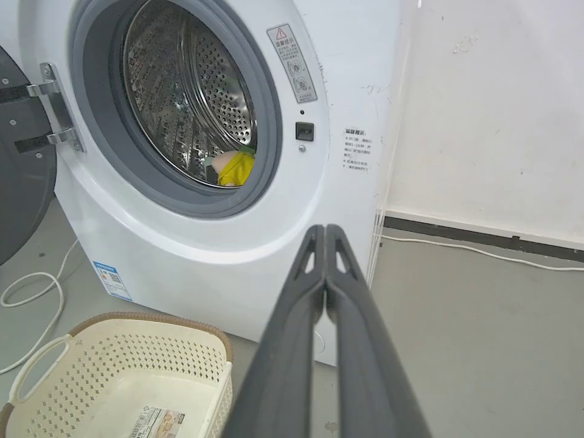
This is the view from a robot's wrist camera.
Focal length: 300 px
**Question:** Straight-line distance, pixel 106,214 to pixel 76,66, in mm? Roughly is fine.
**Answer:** 253

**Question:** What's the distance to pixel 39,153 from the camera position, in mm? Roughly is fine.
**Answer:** 483

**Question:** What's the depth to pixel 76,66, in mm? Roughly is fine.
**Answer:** 439

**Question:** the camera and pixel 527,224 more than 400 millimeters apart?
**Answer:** yes

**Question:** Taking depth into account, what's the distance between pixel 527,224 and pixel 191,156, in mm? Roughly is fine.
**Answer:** 912

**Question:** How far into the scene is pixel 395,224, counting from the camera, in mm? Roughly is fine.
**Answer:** 959

